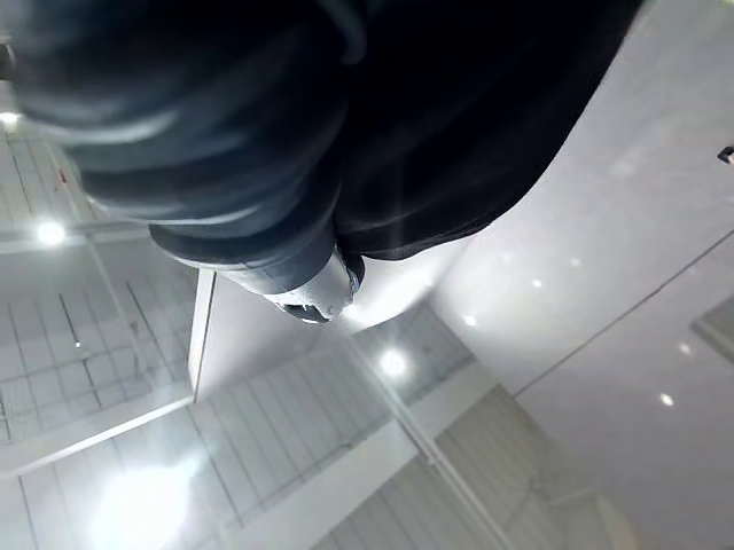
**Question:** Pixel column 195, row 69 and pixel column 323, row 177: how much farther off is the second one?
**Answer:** 3.0 centimetres

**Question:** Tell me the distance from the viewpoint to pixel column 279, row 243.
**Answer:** 8.4 centimetres

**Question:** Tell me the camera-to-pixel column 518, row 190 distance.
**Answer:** 12.3 centimetres

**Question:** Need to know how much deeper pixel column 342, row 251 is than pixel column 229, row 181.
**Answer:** 5.1 centimetres

